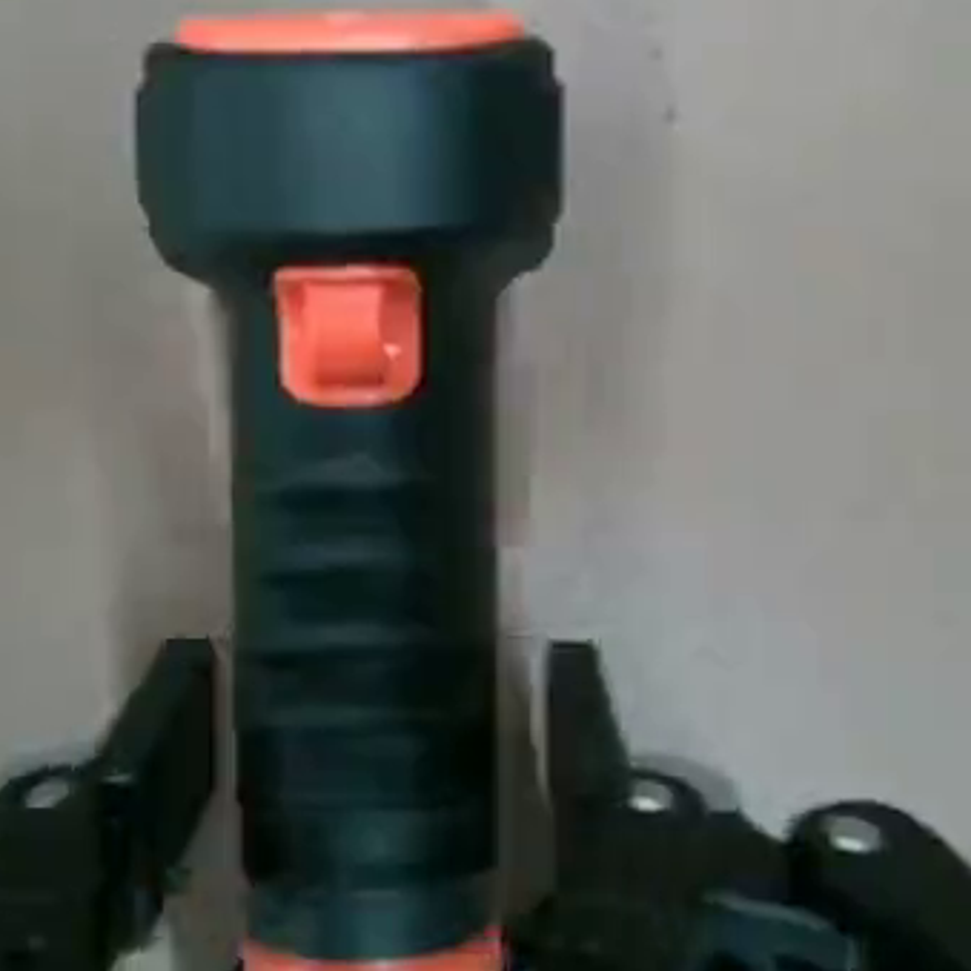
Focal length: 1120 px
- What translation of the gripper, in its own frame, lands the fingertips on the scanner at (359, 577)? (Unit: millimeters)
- Left 0 mm; up 29 mm; back 33 mm.
